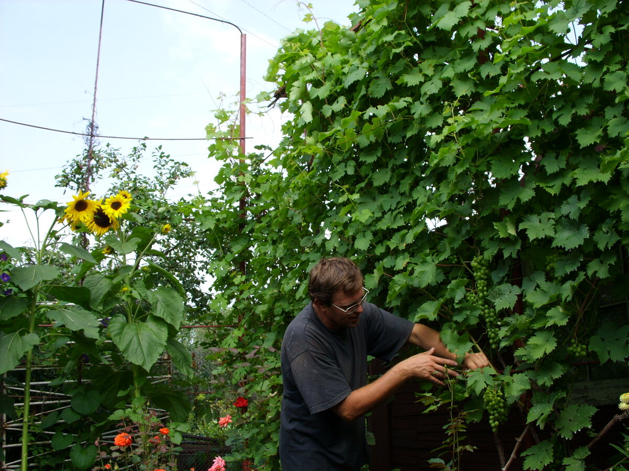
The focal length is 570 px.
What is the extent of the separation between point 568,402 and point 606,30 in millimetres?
1454

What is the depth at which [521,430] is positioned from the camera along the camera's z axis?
11.5 feet

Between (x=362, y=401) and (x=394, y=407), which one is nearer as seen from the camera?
(x=362, y=401)

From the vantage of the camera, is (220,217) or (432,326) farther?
(220,217)

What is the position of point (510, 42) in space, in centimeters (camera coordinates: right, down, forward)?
(83, -82, 240)

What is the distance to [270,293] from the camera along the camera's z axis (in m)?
4.20

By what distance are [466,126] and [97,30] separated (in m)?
11.9

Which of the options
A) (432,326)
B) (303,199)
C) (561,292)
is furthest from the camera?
(303,199)

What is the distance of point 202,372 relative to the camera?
8.35 m

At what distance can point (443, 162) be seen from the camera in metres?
2.65

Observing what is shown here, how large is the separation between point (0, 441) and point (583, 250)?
15.9ft

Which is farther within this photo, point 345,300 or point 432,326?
point 432,326

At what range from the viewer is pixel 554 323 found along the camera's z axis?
223 cm

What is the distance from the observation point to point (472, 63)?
105 inches

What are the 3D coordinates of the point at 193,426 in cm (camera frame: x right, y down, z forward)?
(-181, 285, 846)

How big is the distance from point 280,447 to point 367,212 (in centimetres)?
127

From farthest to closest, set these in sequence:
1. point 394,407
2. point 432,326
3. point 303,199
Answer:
point 394,407
point 303,199
point 432,326

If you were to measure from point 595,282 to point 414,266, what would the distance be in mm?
833

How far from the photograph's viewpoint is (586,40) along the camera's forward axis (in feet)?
7.37

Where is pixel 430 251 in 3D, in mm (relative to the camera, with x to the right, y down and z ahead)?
(567, 78, 2789)

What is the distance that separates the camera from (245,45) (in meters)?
7.95

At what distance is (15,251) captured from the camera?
13.5 feet

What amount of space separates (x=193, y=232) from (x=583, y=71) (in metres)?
7.03
